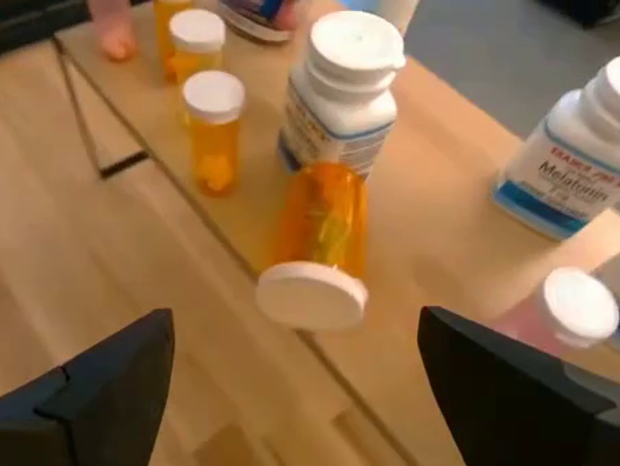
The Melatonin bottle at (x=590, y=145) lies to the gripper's right.
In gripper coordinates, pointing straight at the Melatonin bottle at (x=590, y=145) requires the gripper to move up.
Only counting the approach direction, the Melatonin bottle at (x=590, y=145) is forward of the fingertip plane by 0.098 metres.
